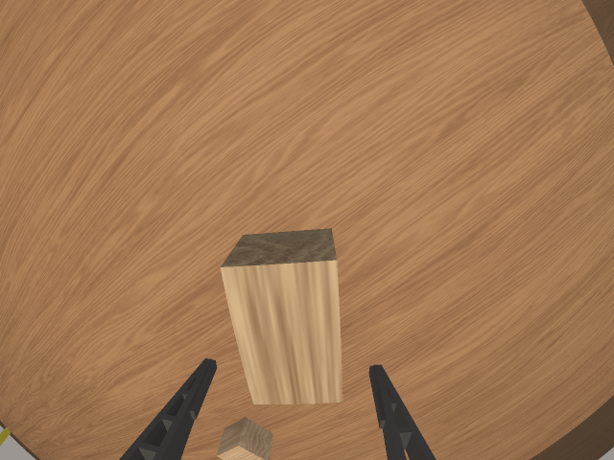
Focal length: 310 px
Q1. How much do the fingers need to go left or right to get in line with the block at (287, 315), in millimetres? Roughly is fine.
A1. Left 5 mm

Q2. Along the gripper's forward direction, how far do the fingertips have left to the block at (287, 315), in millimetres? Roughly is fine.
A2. 38 mm

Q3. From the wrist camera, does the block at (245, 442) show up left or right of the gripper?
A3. Left

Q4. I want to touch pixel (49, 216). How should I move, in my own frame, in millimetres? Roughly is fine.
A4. Left 228 mm; up 51 mm; forward 92 mm

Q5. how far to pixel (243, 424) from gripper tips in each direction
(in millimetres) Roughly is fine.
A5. Left 58 mm; down 157 mm; forward 88 mm

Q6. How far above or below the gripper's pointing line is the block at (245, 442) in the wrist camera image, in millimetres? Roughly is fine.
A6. Down 162 mm

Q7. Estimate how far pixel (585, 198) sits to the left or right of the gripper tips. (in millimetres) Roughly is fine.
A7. Right 249 mm

